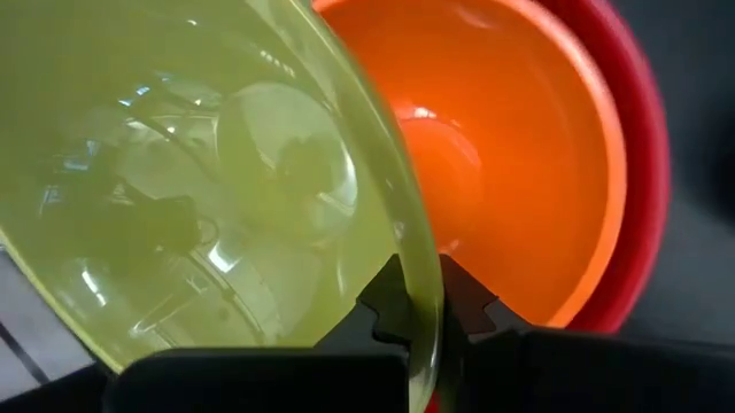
Locate an orange bowl and estimate the distance from the camera (centimeters).
(518, 172), 22 cm

